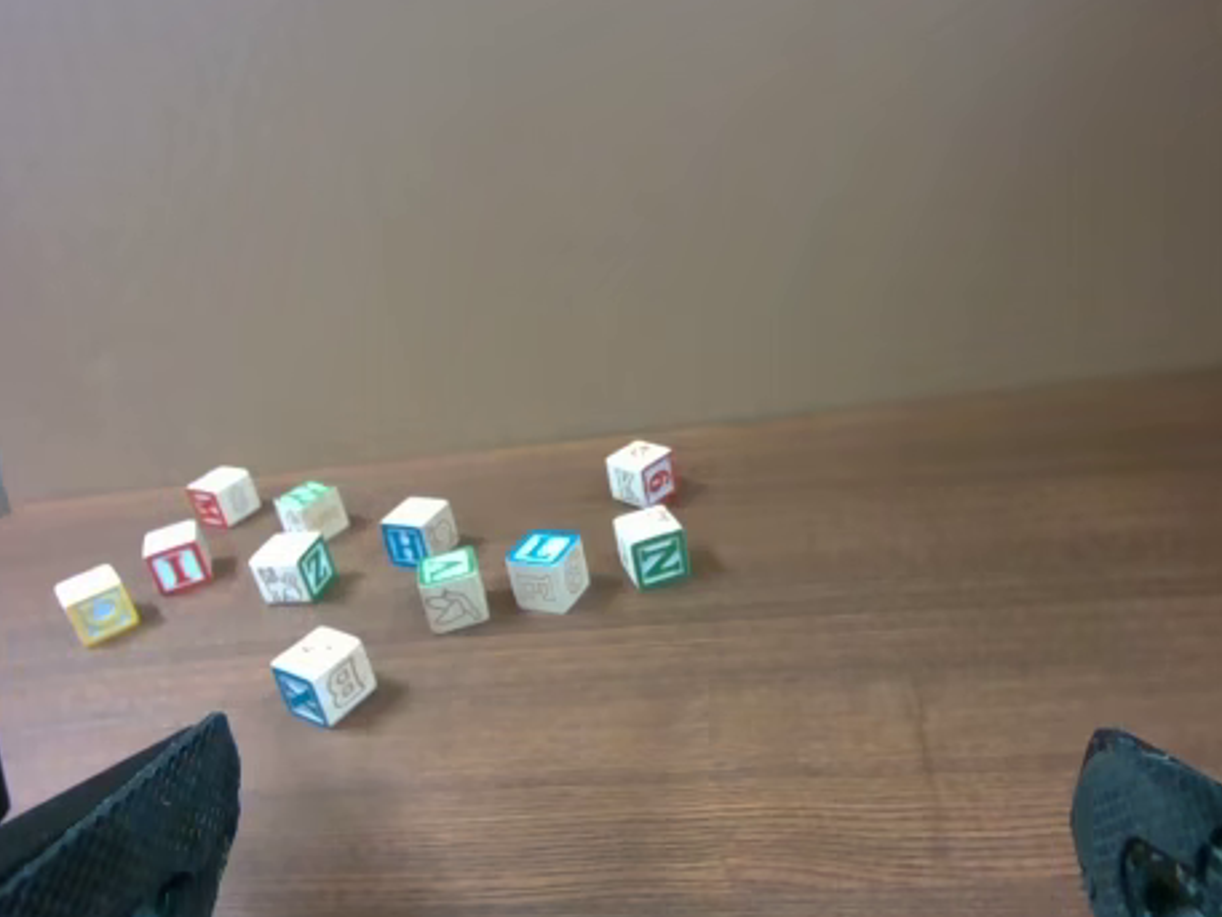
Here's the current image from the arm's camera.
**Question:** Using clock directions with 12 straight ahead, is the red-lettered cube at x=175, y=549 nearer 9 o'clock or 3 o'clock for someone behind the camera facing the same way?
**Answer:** 9 o'clock.

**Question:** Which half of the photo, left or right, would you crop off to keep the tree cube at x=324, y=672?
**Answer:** Right.

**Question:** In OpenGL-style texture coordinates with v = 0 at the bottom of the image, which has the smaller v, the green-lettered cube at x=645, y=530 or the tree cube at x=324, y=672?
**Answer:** The tree cube.

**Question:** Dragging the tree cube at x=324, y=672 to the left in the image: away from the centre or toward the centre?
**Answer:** Away from the centre.

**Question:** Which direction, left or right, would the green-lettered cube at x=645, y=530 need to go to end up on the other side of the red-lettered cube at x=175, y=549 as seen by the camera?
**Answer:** Left.

